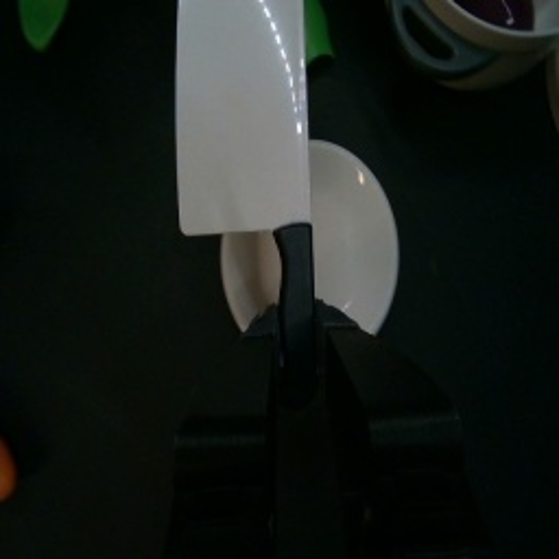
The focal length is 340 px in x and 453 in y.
Pixel (38, 57) or pixel (470, 60), farther from camera? Return JSON.
Answer: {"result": "pixel (38, 57)"}
How far is it from pixel (485, 101) over to pixel (38, 57) in millimeters? Return JSON.
Answer: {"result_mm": 298}
How much distance separates the camera from pixel (485, 101) in millimeters? Return JSON.
Answer: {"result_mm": 215}
